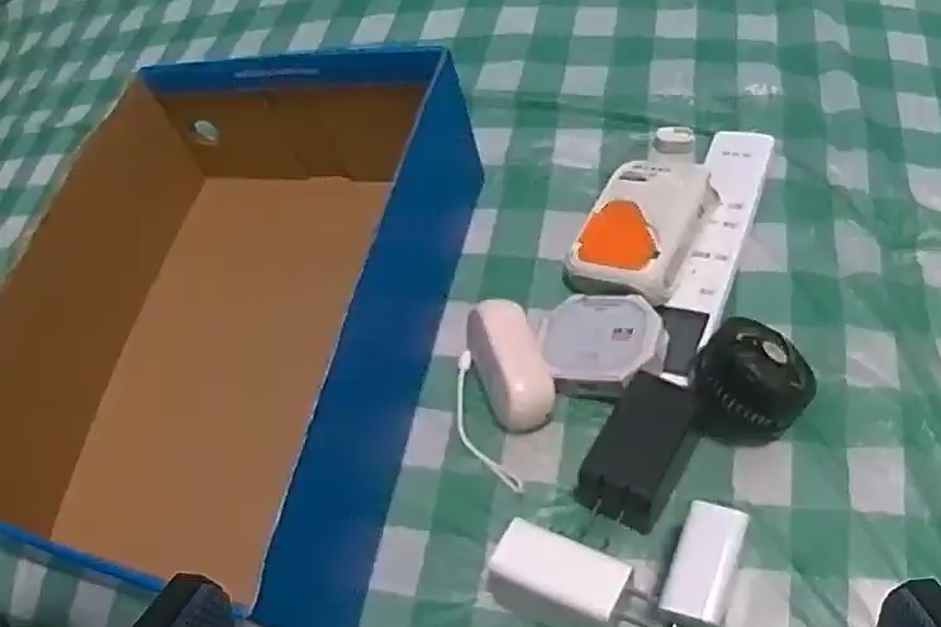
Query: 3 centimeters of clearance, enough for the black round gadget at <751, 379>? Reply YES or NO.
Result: NO
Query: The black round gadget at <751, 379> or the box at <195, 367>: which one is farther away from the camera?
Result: the box
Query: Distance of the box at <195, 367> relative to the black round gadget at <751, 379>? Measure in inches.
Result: 13.0 inches
